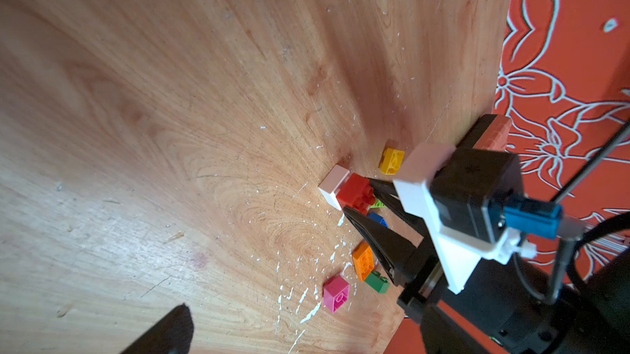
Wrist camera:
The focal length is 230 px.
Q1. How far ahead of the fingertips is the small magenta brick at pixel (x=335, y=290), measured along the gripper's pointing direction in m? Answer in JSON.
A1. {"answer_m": 0.160}

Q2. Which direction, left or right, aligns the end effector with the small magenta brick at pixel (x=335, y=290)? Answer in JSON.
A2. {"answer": "right"}

